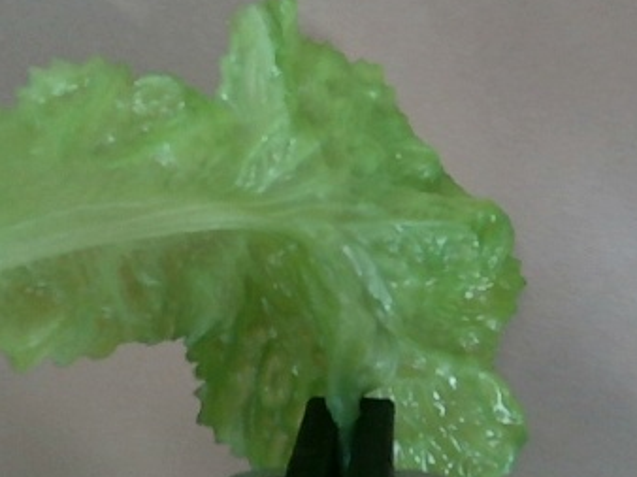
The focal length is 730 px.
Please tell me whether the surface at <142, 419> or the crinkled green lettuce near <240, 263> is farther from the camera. It's the surface at <142, 419>.
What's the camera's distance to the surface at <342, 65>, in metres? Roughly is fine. I'd estimate 0.16 m.
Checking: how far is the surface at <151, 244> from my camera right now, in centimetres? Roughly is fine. Its depth is about 15 cm.
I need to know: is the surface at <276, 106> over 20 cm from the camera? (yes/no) no
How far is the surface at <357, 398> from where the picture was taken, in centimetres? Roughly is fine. 16 cm, roughly.
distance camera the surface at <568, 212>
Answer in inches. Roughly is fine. Somewhere near 9 in.
